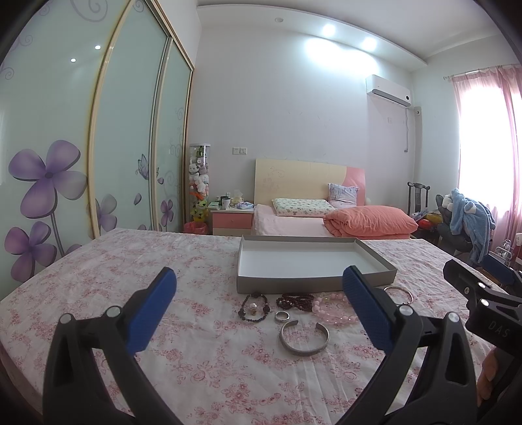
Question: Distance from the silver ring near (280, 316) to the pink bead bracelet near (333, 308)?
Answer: Somewhere around 90 millimeters.

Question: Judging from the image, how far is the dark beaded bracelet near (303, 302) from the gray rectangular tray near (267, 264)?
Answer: It's about 144 millimeters.

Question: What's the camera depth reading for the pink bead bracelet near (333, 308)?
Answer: It's about 285 millimeters away.

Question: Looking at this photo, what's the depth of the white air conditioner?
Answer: Approximately 2070 millimeters.

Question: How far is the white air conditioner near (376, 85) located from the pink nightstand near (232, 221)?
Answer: approx 2733 millimeters

